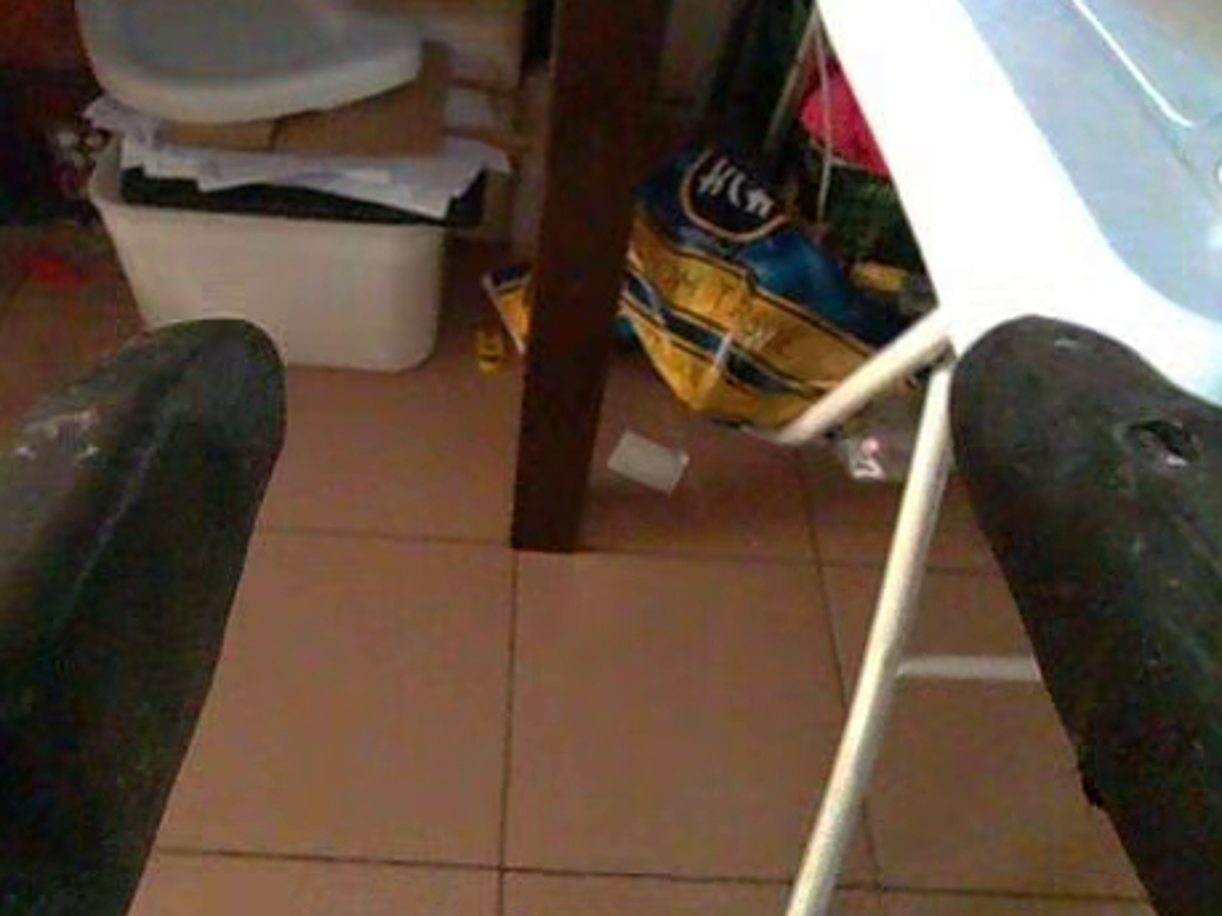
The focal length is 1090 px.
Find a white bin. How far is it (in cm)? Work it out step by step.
Location: (344, 294)
Edges: (108, 230), (438, 314)
Size in the image = √((438 − 108)² + (314 − 230)²) = 341 px
Real size ≈ 30.1 cm
Distance = focal length × real size ÷ size in the image = 1090 × 30.1 ÷ 341 = 96.2 cm
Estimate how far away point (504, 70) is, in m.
1.028
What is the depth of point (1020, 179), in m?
0.208
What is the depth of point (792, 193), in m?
1.009
